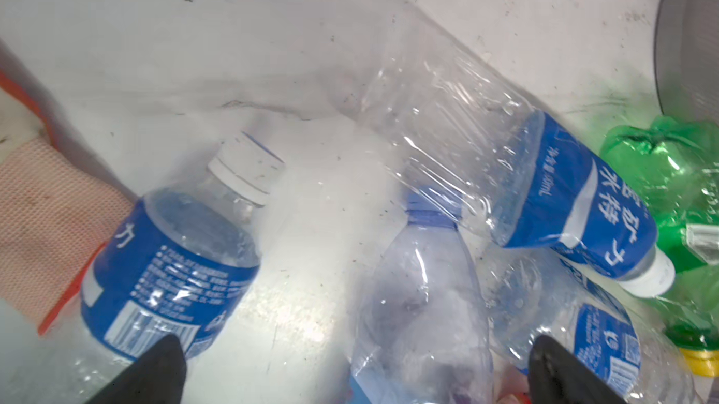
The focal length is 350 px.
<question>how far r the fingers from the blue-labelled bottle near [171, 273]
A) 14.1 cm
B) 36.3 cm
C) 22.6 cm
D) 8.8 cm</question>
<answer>D)</answer>
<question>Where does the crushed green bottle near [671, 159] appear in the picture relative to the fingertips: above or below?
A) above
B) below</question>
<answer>A)</answer>
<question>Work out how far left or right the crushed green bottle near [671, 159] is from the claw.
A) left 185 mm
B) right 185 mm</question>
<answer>B)</answer>
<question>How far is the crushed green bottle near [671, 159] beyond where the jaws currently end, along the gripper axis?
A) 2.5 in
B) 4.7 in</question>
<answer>B)</answer>
